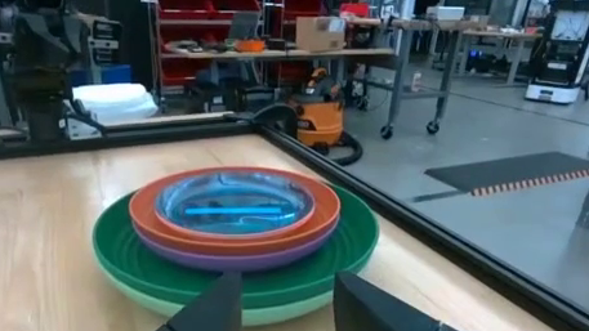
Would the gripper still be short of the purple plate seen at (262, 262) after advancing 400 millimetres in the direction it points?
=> no
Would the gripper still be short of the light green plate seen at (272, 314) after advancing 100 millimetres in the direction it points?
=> yes
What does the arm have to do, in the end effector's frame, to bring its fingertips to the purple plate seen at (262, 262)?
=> 3 millimetres right, 97 millimetres down, 205 millimetres forward
